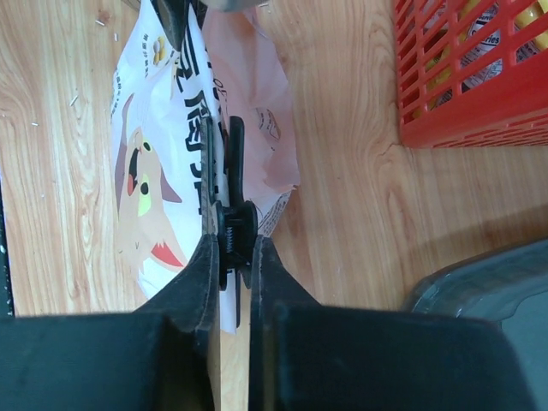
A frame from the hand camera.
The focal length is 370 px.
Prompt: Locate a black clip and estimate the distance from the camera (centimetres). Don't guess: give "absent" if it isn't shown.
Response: (234,205), 15 centimetres

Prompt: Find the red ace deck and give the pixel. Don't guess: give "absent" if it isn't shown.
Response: absent

